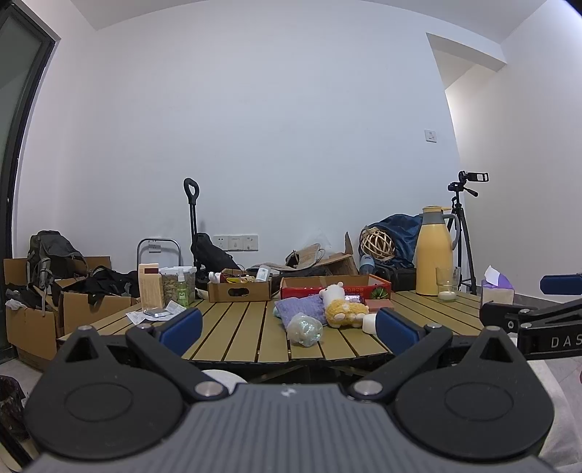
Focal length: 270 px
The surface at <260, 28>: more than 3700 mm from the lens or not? Nope
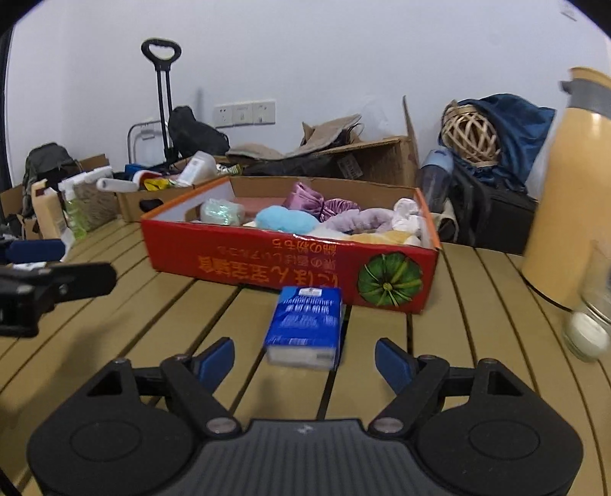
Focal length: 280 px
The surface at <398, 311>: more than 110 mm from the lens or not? Yep
